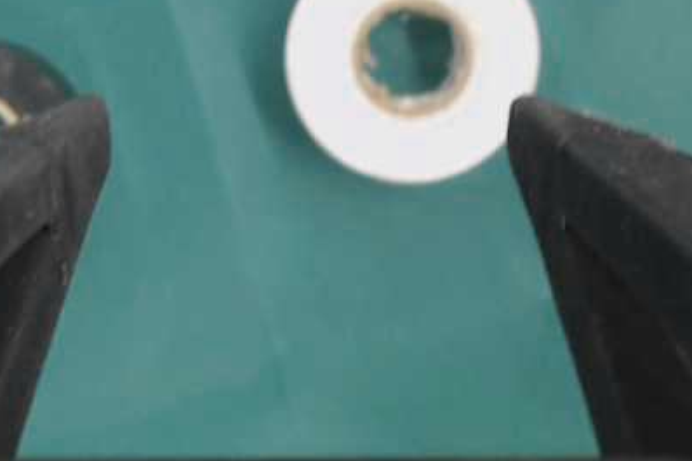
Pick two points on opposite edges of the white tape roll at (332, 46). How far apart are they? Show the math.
Actual size ~ 7.8 cm
Edge pixels: (286, 55), (539, 55)
Apparent size = 539 - 286 = 253 px
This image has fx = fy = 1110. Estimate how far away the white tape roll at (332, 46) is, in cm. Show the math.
Distance = focal length * actual size / apparent size = 1110 * 7.8 / 253 = 34.2 cm
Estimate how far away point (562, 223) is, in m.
0.14
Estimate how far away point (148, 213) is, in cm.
36.2
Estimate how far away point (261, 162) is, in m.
0.36
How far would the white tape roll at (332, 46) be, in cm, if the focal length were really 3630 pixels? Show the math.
Distance = focal length * actual size / apparent size = 3630 * 7.8 / 253 = 111.9 cm
